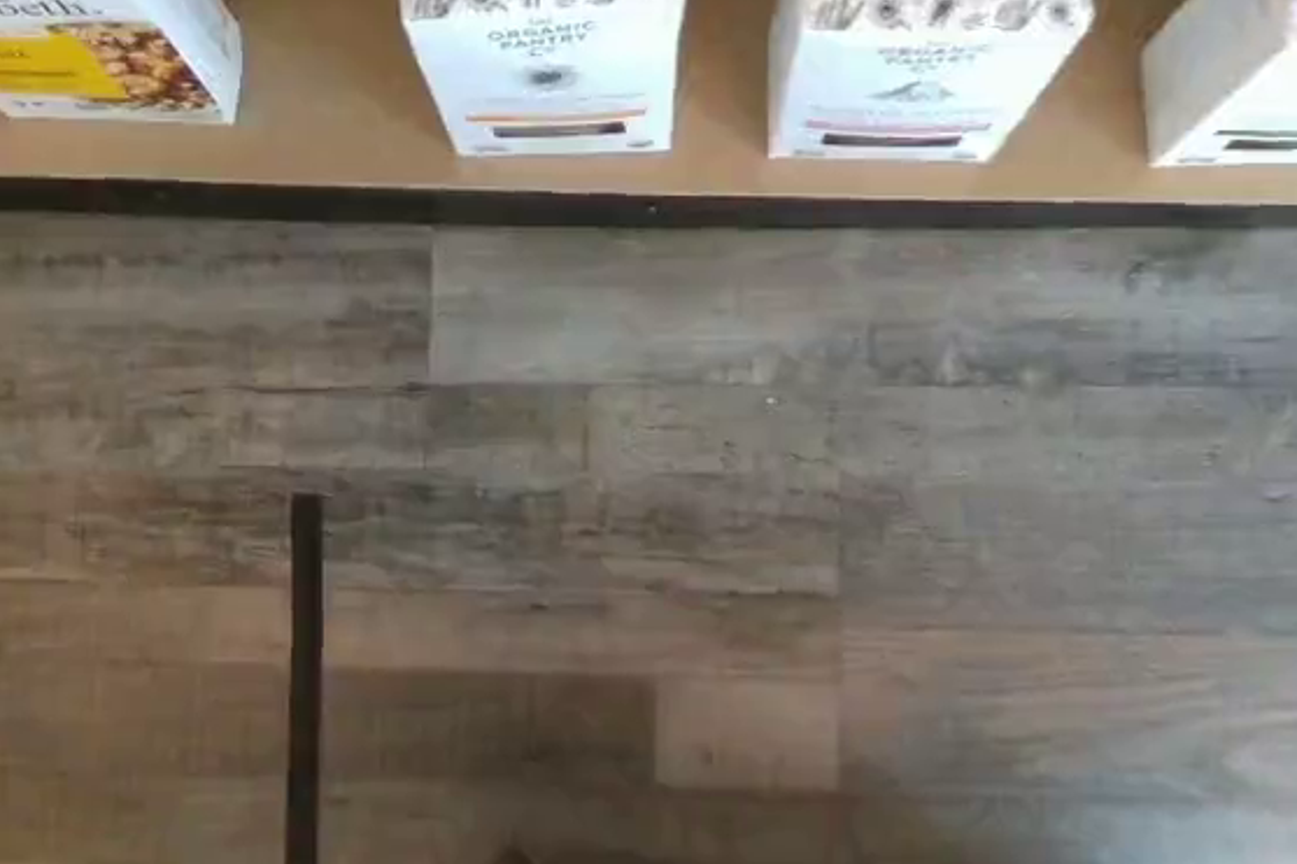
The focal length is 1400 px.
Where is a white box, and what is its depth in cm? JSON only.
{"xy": [543, 8], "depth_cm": 60.2}
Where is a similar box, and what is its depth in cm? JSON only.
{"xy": [68, 8], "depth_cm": 64.4}
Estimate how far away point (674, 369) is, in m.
0.84
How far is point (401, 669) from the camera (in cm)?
82.8
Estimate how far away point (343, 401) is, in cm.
84.8
